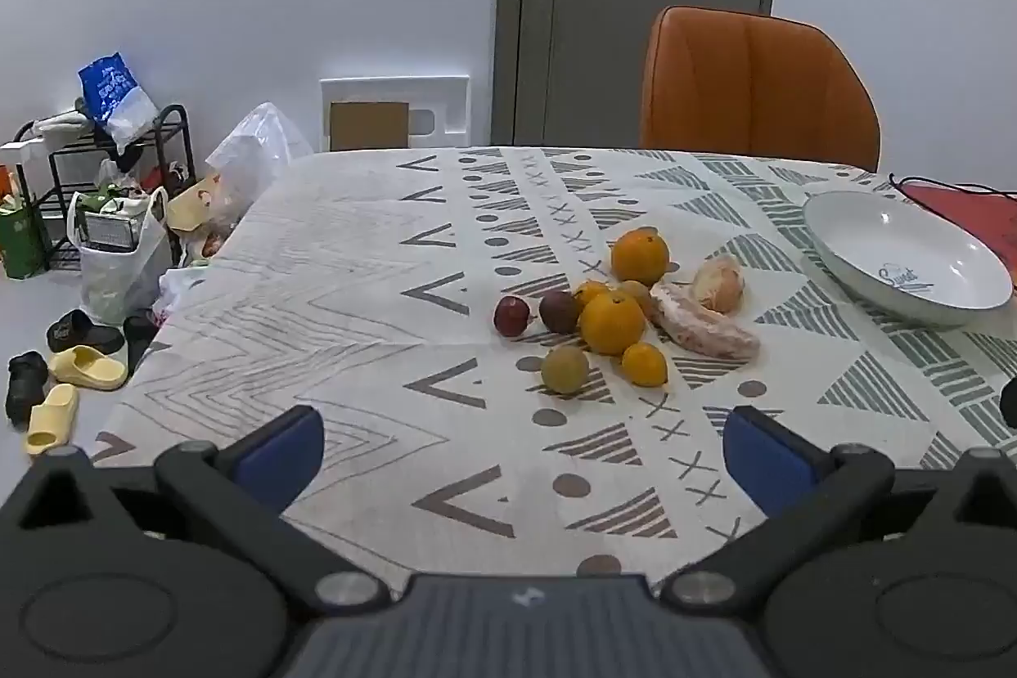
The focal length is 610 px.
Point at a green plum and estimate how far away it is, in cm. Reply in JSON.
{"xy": [564, 369], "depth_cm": 32.2}
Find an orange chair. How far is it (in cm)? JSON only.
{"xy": [759, 89], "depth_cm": 94.4}
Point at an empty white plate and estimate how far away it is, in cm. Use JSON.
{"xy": [906, 258], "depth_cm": 48.2}
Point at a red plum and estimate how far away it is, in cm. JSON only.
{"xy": [511, 316], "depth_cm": 36.4}
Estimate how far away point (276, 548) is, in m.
0.064
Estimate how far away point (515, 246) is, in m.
0.459
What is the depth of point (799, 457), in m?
0.101
